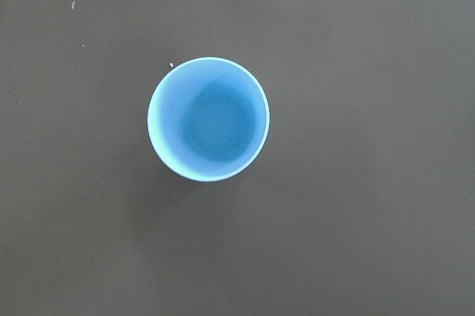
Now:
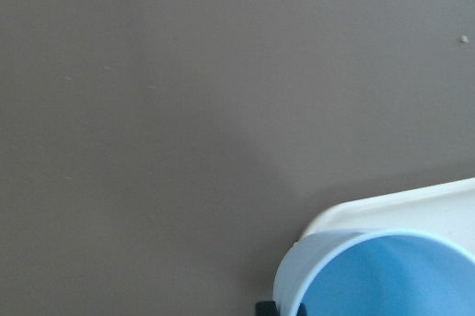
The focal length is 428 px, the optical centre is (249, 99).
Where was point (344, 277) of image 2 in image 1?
out of view
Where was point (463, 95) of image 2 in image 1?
out of view
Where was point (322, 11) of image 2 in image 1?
out of view
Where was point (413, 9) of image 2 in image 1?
out of view
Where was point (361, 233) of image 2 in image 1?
out of view
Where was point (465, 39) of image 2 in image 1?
out of view
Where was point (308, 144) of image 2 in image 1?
out of view
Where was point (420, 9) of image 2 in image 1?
out of view
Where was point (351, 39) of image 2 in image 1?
out of view
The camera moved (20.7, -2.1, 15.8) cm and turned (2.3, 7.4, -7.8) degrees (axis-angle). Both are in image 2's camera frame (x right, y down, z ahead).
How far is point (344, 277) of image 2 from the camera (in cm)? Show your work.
Match in image 1: out of view, so can't triangulate
Depth: about 21.2 cm
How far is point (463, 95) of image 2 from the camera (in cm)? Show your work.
Match in image 1: out of view, so can't triangulate
Depth: about 24.9 cm
